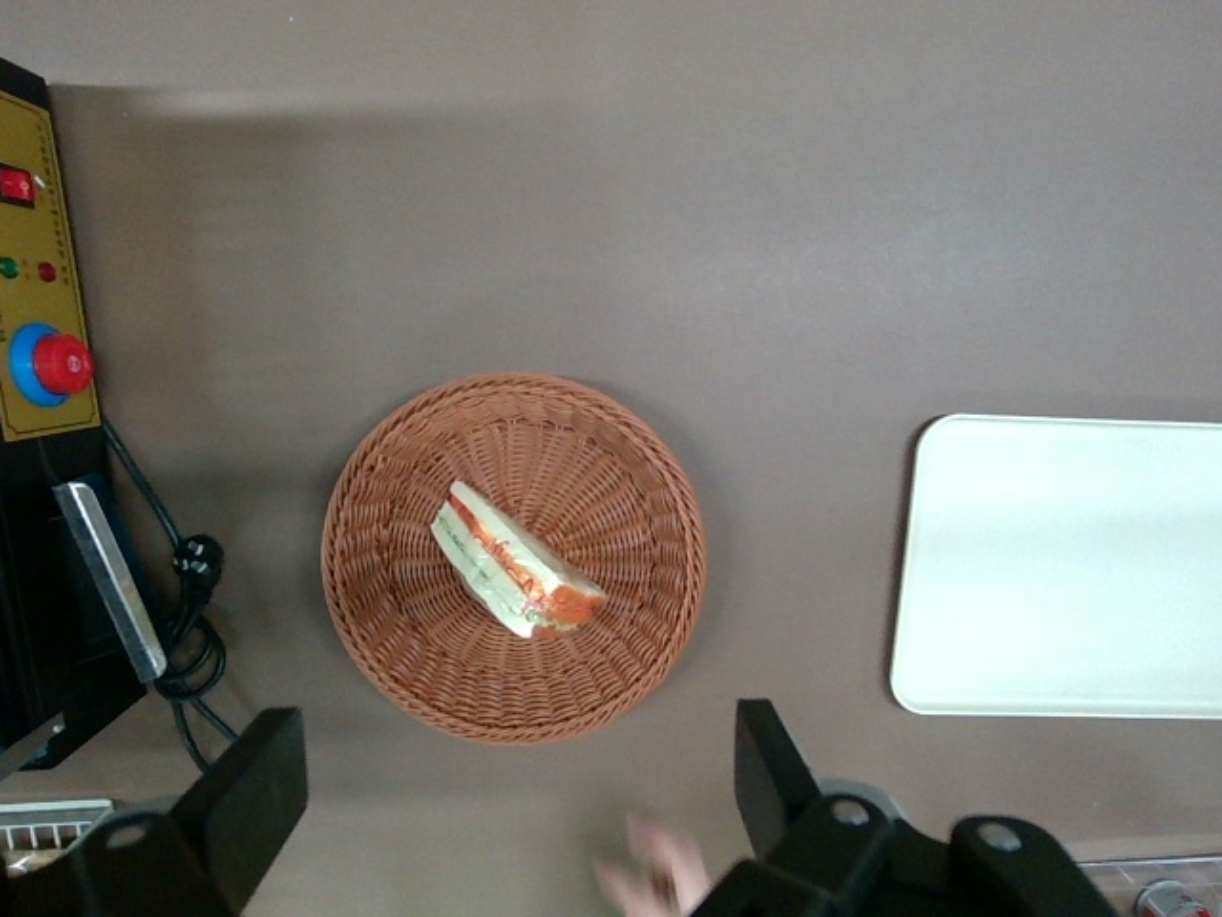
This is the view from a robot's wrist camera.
The round reddish-brown basket has a width of 29.3 centimetres.
The estimated width of the sandwich is 5.9 centimetres.
The estimated length of the sandwich is 13.9 centimetres.
From where the picture was taken, the cream tray is about 63.7 centimetres away.
